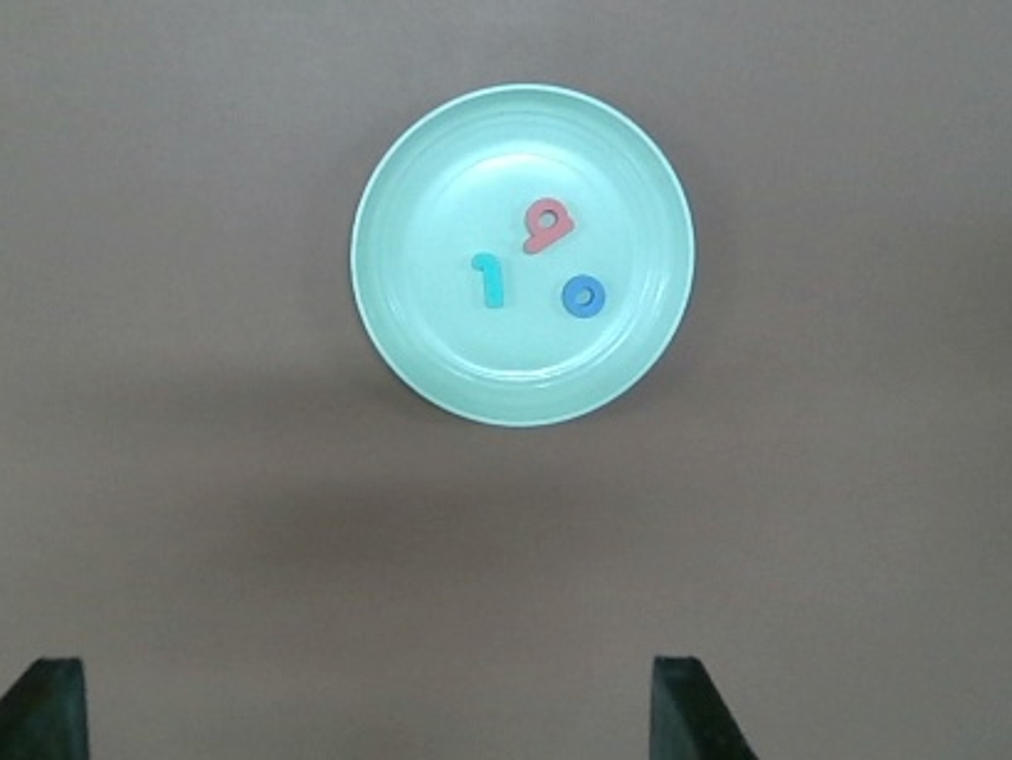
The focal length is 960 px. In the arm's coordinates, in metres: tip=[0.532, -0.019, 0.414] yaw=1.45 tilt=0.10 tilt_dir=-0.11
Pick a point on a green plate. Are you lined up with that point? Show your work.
Green plate: pixel (514, 317)
Going straight down, the gripper lands at: (413, 292)
Gap right in the image ≈ 0.060 m
Gap up in the image ≈ -0.017 m
Image right, in the arm's axes = (cos(yaw), sin(yaw)) = (cos(1.45), sin(1.45)) = (0.121, 0.993)
Image up, in the arm's axes = (-sin(yaw), cos(yaw)) = (-0.993, 0.121)
Move = gap right × image right + gap up × image up = 0.060 × (0.121, 0.993) + (-0.017) × (-0.993, 0.121) = (0.024, 0.058) m
New position = tip + move = (0.532, -0.019) + (0.024, 0.058) = (0.556, 0.039) m
Length of the move = √(0.024² + 0.058²) = 0.063 m
Lined up (within 0.02 m)? 0.063 ≥ 0.02, so no
